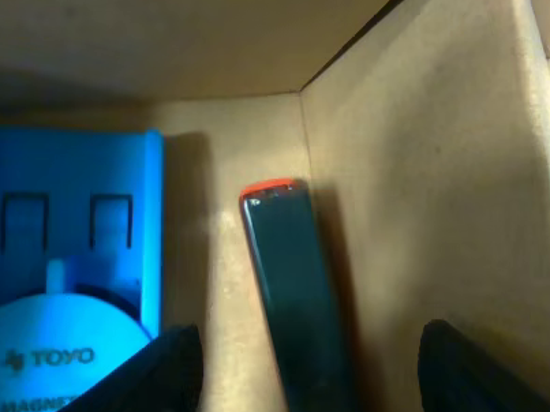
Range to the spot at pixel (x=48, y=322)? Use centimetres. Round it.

approximately 11cm

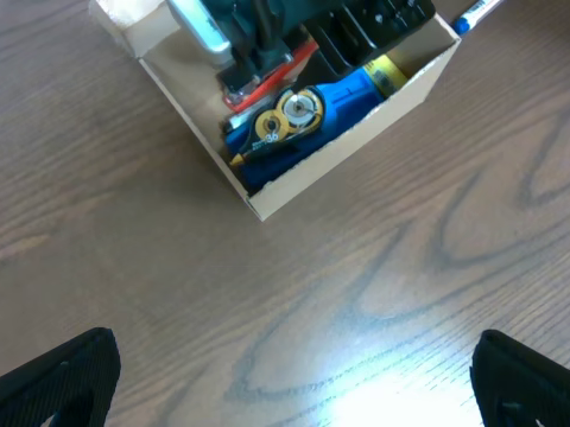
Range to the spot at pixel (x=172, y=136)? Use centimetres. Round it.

approximately 38cm

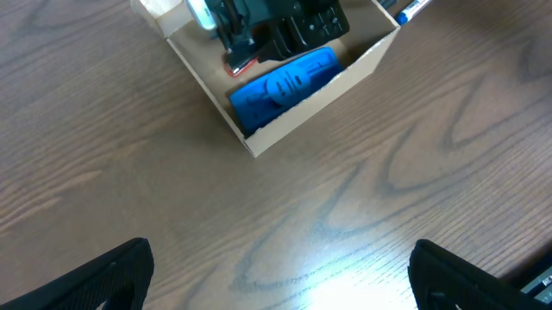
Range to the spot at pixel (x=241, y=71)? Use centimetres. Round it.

approximately 37cm

